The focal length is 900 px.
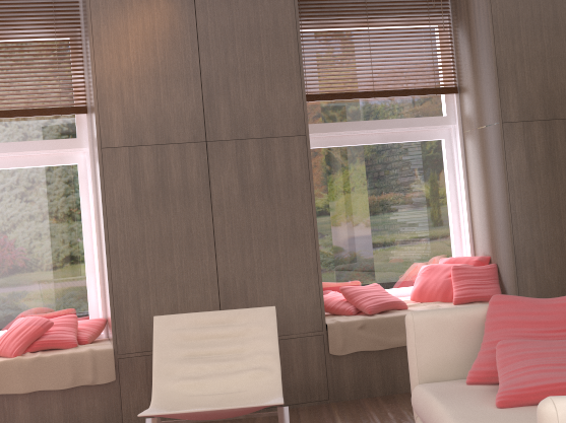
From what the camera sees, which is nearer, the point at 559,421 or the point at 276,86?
the point at 559,421

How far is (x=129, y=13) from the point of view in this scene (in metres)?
5.80

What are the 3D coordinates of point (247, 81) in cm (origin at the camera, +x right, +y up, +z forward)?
(-24, 87, 597)

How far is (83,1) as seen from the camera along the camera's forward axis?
19.8 feet

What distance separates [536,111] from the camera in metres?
6.48

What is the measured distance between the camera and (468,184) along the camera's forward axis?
6960mm

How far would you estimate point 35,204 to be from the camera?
6.32 m

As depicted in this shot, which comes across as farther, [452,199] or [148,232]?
[452,199]

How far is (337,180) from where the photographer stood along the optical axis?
6.86 m

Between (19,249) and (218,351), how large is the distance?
2.01 m

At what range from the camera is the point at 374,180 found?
693cm

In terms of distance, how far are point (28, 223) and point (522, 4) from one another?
3855 mm

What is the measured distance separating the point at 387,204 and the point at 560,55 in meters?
1.68

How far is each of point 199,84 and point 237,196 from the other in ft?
2.54

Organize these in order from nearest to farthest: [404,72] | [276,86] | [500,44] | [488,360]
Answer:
1. [488,360]
2. [276,86]
3. [500,44]
4. [404,72]

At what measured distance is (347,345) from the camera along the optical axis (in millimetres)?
6064

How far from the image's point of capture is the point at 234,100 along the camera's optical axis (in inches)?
234

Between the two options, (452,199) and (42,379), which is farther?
(452,199)

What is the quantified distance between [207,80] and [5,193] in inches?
65.3

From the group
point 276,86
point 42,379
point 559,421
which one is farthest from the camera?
point 276,86

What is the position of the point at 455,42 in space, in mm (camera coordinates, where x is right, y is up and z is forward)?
(1340, 1317, 6966)

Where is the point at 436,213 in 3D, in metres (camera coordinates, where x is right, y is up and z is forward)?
(1.20, -0.01, 7.04)

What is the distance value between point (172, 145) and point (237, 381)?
1714 mm
